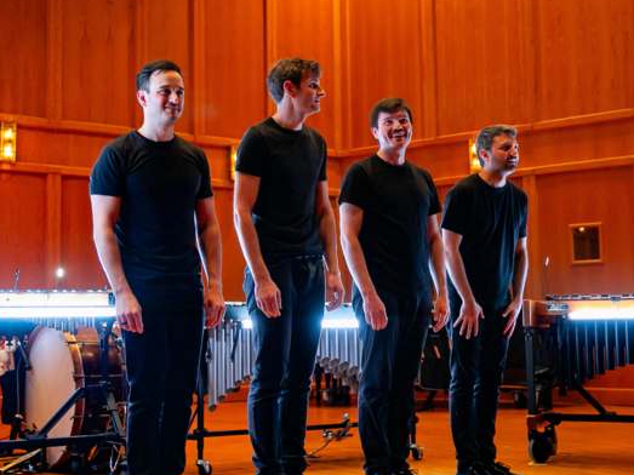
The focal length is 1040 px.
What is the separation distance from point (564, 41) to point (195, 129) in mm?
3670

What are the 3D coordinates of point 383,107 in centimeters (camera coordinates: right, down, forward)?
(27, -53, 426)

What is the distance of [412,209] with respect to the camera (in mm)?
4220

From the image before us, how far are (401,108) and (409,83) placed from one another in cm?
688

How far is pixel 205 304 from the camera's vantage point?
366 centimetres

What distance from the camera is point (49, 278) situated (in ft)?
30.7

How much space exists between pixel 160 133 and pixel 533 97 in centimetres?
711

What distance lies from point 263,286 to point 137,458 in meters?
0.74

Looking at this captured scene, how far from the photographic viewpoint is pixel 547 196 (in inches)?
394

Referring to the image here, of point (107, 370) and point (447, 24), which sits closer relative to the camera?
point (107, 370)

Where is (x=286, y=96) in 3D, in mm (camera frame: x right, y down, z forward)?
(-114, -531, 3911)

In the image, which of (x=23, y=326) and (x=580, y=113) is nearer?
(x=23, y=326)

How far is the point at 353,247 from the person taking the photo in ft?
13.4

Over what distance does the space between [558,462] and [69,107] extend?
5.98 m

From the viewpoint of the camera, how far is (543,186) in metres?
10.0

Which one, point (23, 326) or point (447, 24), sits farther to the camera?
point (447, 24)

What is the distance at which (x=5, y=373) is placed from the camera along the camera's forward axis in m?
5.85

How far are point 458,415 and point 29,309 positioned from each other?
2096 millimetres

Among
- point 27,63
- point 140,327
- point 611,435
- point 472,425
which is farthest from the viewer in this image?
point 27,63

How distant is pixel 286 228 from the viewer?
12.6 feet

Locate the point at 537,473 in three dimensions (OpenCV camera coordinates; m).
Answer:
(1.07, 1.15, 5.10)

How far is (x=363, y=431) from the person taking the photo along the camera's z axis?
13.8 feet

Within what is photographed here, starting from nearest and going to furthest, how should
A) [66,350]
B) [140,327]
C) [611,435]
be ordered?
[140,327] → [66,350] → [611,435]
